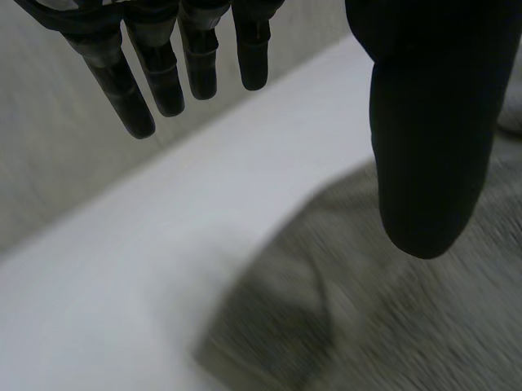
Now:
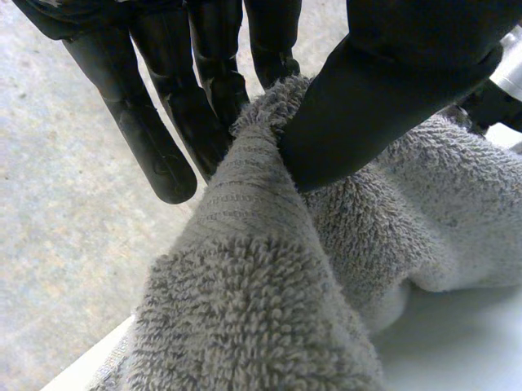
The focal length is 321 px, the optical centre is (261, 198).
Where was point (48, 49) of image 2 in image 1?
out of view
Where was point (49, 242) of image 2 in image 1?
out of view
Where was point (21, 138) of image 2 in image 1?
out of view
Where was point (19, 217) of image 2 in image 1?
out of view
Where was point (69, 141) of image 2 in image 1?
out of view
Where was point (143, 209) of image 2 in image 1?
[83, 99]
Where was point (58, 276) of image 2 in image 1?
out of view
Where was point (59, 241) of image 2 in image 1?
out of view
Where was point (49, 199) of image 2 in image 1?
out of view
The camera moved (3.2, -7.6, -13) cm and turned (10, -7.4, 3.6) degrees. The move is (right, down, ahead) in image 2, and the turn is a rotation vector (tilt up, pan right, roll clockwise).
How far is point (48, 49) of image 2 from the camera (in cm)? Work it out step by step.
Match in image 1: out of view, so can't triangulate
Depth by eye: about 62.2 cm
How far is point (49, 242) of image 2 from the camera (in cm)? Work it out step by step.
Match in image 1: out of view, so can't triangulate
Depth by eye: about 63.3 cm
